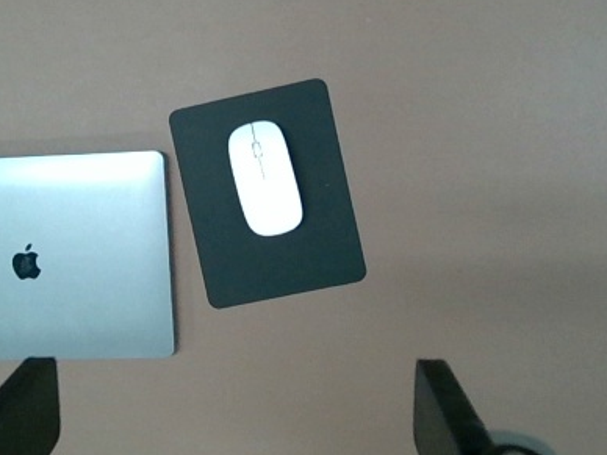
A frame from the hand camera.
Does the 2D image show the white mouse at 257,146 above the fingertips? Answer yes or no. yes
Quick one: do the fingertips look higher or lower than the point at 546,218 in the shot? lower
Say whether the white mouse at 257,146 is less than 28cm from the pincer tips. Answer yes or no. no
